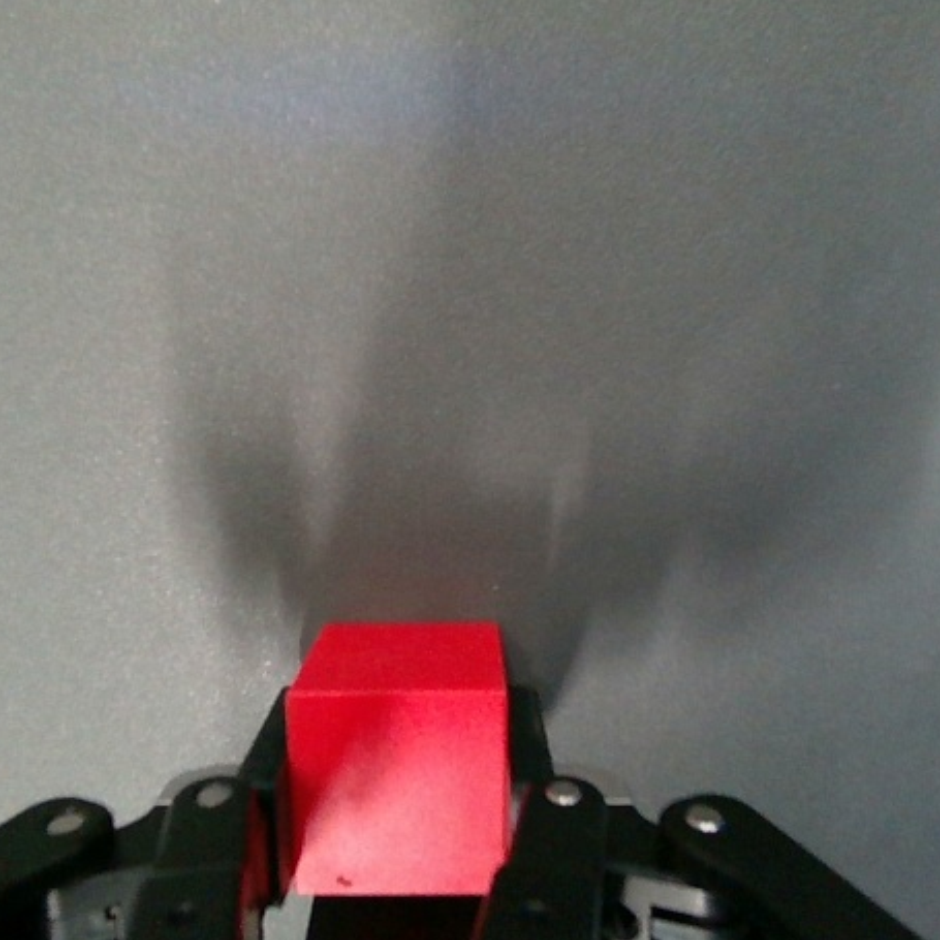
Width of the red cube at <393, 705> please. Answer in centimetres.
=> 3.5
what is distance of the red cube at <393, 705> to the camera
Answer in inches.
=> 5.1
